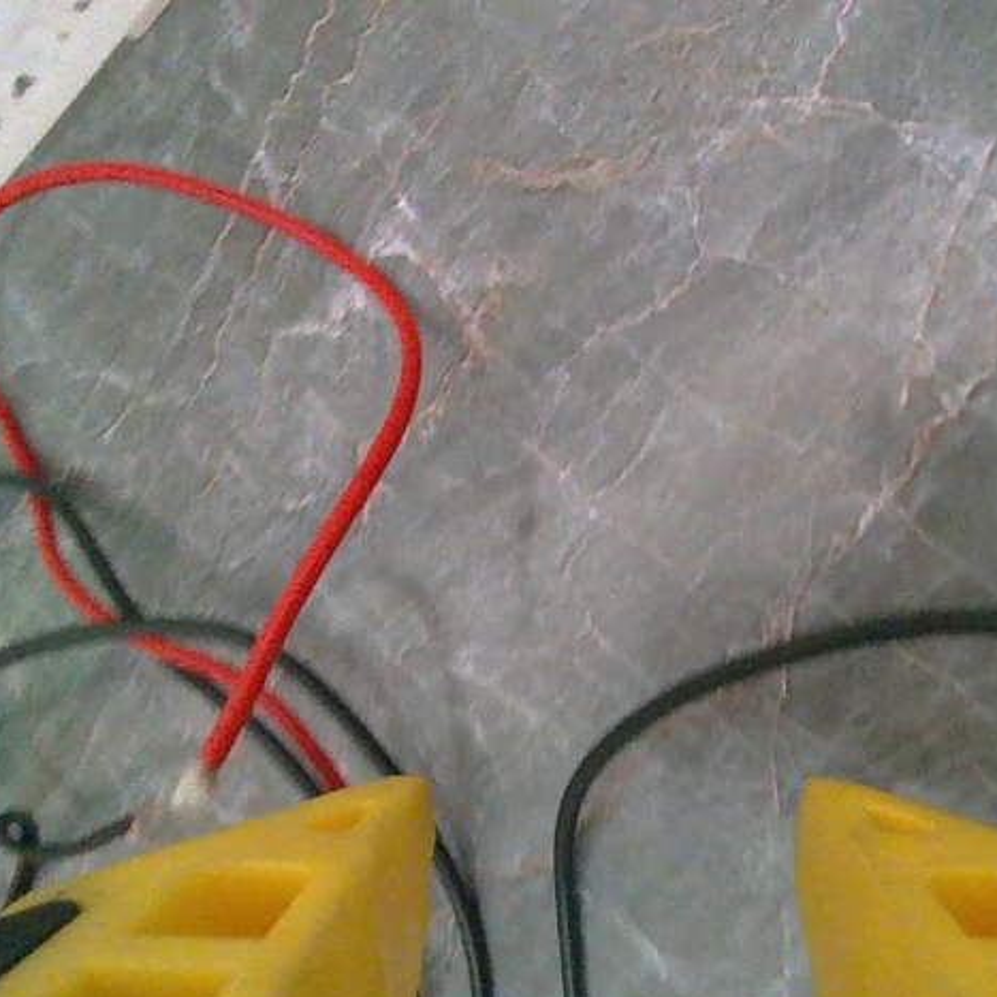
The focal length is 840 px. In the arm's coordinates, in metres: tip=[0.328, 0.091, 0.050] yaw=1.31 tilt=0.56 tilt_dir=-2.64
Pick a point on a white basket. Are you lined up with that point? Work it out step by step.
White basket: pixel (5, 62)
Where the gripper would land: (710, 728)
Gap right in the picture ~ -0.114 m
Gap up in the picture ~ 0.107 m
Picture right, in the arm's axes = (cos(yaw), sin(yaw)) = (cos(1.31), sin(1.31)) = (0.258, 0.966)
Picture up, in the arm's axes = (-sin(yaw), cos(yaw)) = (-0.966, 0.258)
Move = gap right * picture right + gap up * picture up = -0.114 * (0.258, 0.966) + 0.107 * (-0.966, 0.258) = (-0.133, -0.083) m
Goal = tip + move = (0.328, 0.091) + (-0.133, -0.083) = (0.195, 0.008) m
Distance to move = sqrt((-0.133)**2 + (-0.083)**2) = 0.157 m
Lined up (within 0.02 m)? 0.157 >= 0.02, so no
